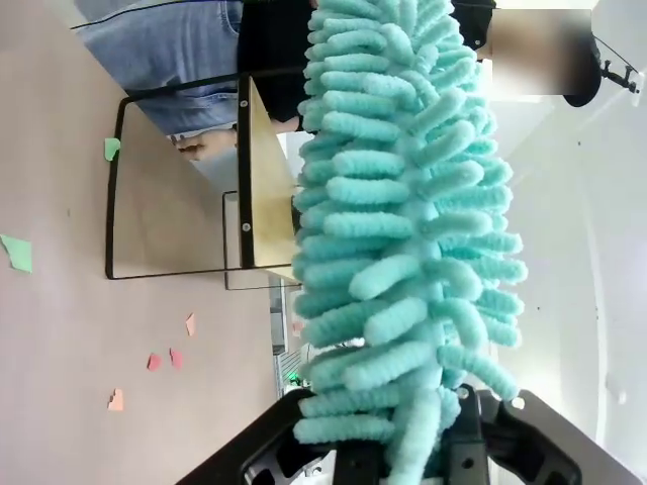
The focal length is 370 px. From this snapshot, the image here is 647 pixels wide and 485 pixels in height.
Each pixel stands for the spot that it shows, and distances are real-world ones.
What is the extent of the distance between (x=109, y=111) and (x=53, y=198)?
0.722 feet

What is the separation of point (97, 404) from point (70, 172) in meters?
0.289

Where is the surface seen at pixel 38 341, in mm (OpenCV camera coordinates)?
(-278, 91, 273)

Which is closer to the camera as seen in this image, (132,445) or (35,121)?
(35,121)

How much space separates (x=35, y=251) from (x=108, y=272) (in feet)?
0.559

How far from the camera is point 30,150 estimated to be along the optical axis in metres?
0.278

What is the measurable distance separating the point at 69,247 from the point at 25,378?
0.175 m

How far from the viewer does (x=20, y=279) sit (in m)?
0.258

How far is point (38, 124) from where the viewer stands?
0.949 ft

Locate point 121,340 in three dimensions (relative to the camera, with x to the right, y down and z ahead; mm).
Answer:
(-303, 139, 483)

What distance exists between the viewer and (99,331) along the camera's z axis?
16.32 inches

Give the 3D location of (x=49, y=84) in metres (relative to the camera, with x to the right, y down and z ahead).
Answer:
(-0.309, -0.184, 0.299)

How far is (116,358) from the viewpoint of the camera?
1.498ft

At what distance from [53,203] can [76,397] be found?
21.9 cm

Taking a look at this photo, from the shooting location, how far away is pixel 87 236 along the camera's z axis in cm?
41.1

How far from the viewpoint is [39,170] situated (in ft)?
0.978

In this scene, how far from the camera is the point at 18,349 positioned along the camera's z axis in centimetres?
23.7

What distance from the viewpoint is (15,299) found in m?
0.246

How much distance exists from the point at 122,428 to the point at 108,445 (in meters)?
0.056

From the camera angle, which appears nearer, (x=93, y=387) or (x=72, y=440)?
(x=72, y=440)

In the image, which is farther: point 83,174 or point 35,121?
point 83,174
